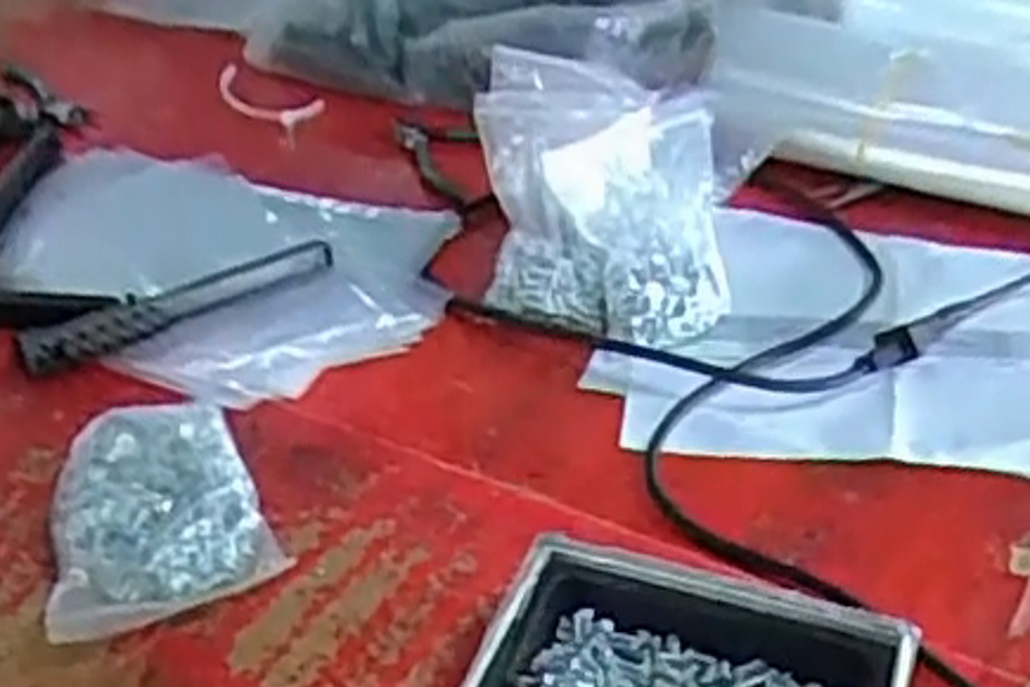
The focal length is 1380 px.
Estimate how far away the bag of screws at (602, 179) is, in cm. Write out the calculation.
Opposite edges: (602, 67), (602, 335)
Real span ≈ 14.9 cm
Apparent span = 335 - 67 = 268 px
Depth = focal length · real span / apparent span = 1380 · 14.9 / 268 = 76.7 cm
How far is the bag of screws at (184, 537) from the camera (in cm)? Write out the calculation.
Opposite edges: (54, 559), (294, 559)
Real span ≈ 10.4 cm
Apparent span = 294 - 54 = 240 px
Depth = focal length · real span / apparent span = 1380 · 10.4 / 240 = 59.8 cm
